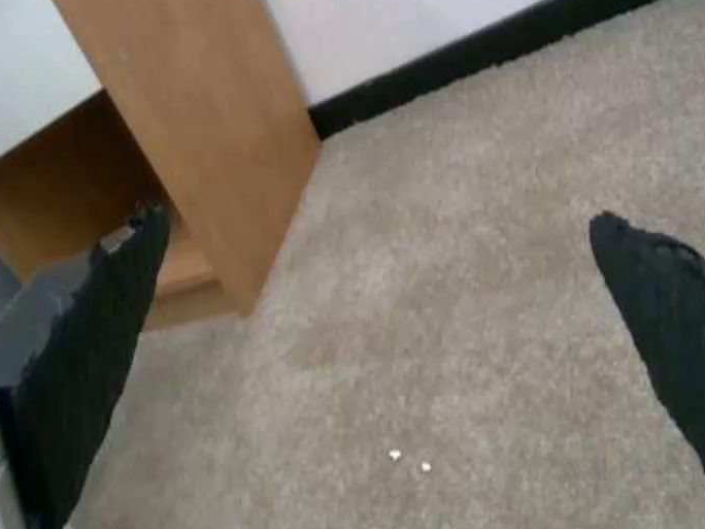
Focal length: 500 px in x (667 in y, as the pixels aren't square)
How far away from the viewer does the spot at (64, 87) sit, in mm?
533 mm
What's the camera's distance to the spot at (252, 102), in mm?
713 mm
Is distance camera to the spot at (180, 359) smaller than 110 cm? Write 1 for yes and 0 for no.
1
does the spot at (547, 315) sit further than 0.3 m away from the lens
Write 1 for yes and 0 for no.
1
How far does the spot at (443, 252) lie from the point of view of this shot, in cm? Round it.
54 cm
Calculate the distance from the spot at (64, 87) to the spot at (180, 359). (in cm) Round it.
29 cm
